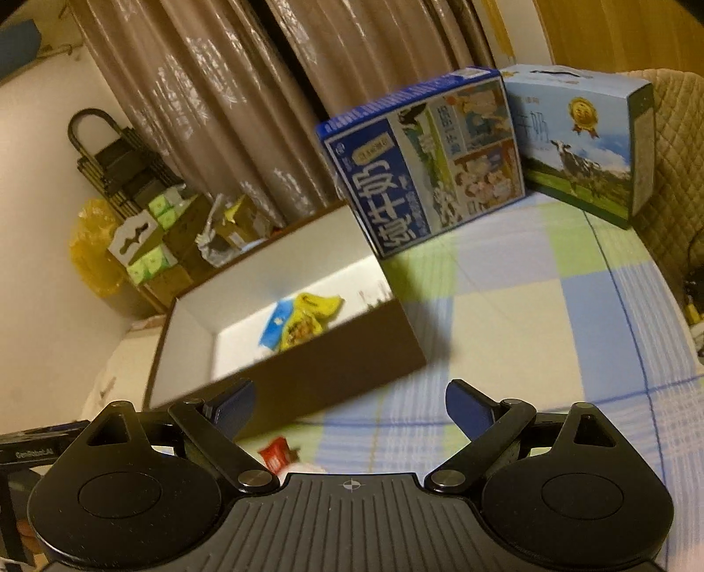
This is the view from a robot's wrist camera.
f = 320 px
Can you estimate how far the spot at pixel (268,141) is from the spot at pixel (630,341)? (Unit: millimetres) 1681 mm
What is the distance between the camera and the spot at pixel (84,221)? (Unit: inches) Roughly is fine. 48 in
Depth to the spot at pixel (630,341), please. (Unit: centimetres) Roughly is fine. 26 cm
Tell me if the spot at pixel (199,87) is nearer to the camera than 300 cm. yep
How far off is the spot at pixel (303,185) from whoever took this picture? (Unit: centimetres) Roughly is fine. 170 cm
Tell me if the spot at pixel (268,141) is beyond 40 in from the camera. yep
